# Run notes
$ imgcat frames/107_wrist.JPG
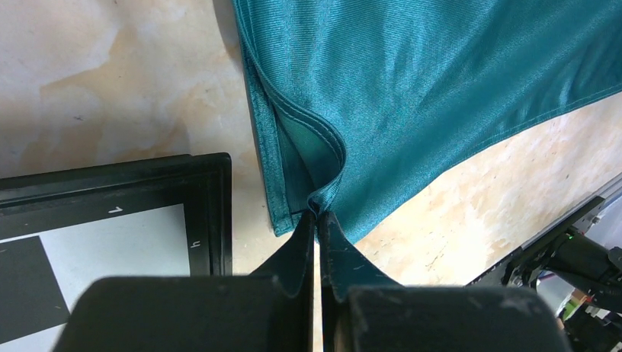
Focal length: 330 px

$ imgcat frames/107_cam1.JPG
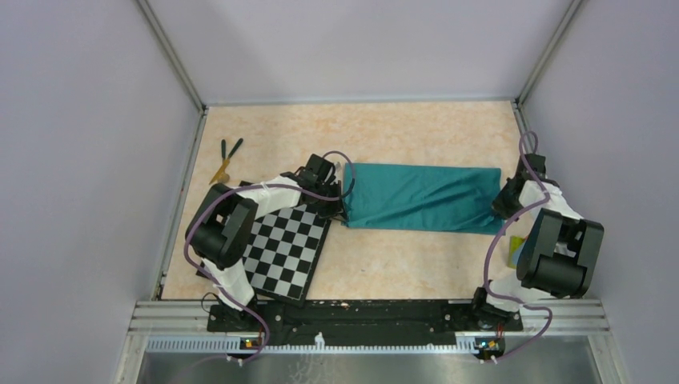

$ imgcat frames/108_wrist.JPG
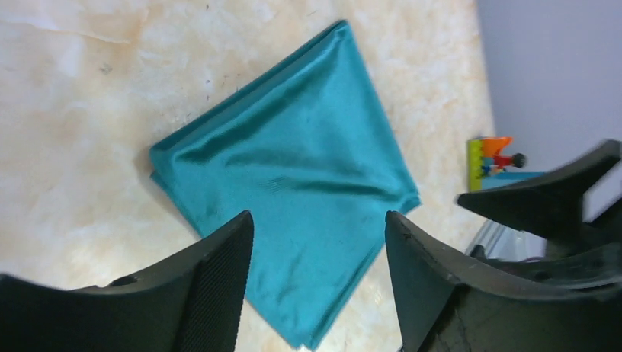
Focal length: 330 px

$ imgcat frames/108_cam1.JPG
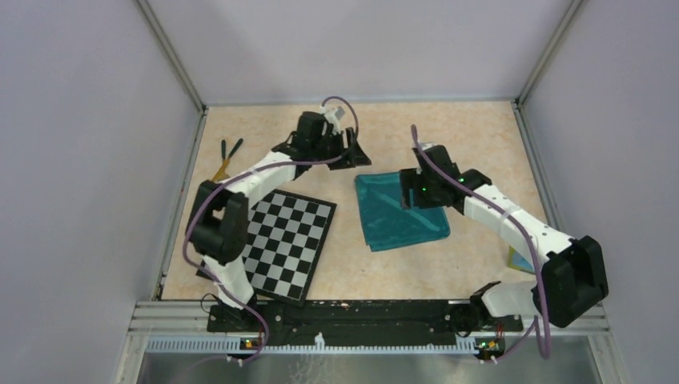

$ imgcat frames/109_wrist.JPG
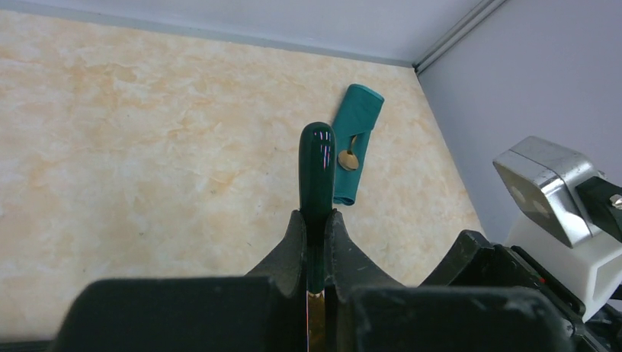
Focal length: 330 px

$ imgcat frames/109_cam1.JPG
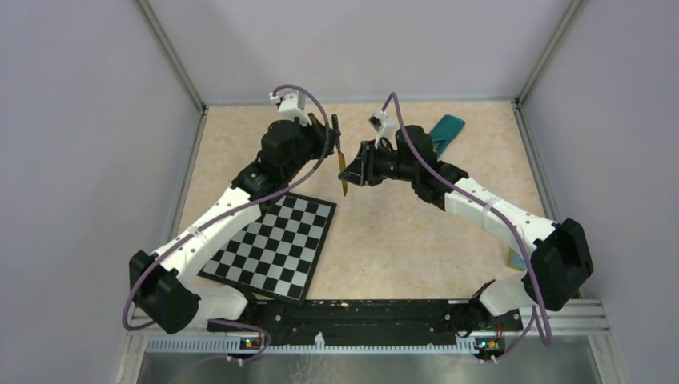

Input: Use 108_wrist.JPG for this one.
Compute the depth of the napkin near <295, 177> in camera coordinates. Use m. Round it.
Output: 0.31 metres
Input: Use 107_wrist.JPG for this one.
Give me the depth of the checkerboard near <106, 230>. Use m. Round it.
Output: 0.10 metres
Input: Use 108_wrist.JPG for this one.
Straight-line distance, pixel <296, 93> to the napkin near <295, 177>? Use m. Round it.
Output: 0.08 metres
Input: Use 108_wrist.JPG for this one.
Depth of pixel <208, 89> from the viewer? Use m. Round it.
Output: 0.25 metres
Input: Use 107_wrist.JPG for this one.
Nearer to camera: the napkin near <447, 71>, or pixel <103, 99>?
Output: Pixel <103, 99>
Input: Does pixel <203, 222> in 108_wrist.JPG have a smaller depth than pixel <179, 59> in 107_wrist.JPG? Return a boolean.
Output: False
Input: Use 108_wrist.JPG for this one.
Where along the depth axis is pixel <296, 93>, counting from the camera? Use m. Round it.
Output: 0.30 metres
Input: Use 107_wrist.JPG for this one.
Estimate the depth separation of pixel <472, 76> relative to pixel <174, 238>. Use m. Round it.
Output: 0.07 metres
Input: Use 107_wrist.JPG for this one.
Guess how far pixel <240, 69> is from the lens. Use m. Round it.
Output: 0.11 metres
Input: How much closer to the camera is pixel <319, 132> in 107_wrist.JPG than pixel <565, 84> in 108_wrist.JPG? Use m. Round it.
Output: 0.41 metres
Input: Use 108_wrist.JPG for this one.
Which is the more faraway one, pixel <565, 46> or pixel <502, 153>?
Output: Pixel <502, 153>
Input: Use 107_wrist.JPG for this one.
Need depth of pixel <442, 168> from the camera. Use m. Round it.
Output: 0.20 metres
